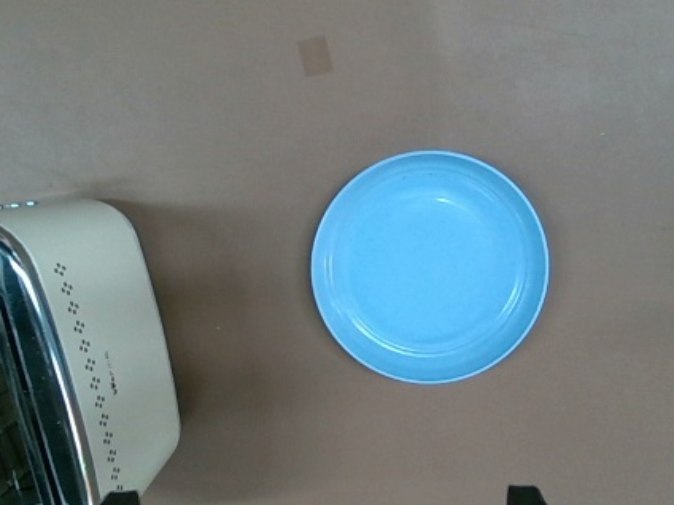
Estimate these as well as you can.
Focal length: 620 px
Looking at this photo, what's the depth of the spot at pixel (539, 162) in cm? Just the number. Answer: 51.6
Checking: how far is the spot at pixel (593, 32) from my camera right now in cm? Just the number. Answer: 49.8
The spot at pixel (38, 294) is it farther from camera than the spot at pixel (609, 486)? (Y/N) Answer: N
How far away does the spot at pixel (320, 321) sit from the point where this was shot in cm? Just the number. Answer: 55.0
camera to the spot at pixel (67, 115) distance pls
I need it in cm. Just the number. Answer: 54.0
